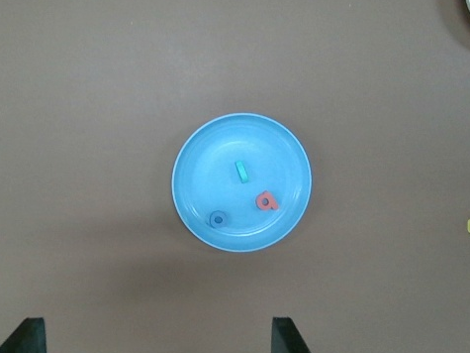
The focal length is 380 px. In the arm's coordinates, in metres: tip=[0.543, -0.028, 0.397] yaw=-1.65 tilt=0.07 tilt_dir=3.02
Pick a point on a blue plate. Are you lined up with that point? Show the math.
Blue plate: pixel (241, 174)
Going straight down, the gripper lands at: (177, 182)
Offset right in the picture ~ 0.093 m
Offset up in the picture ~ 0.009 m
Picture right, in the arm's axes = (cos(yaw), sin(yaw)) = (cos(-1.65), sin(-1.65)) = (-0.079, -0.997)
Picture up, in the arm's axes = (-sin(yaw), cos(yaw)) = (0.997, -0.079)
Move = offset right * picture right + offset up * picture up = 0.093 * (-0.079, -0.997) + 0.009 * (0.997, -0.079) = (0.002, -0.093) m
New position = tip + move = (0.543, -0.028) + (0.002, -0.093) = (0.545, -0.121) m
Length of the move = sqrt(0.002**2 + (-0.093)**2) = 0.093 m
Lined up (within 0.02 m)? 0.093 >= 0.02, so no
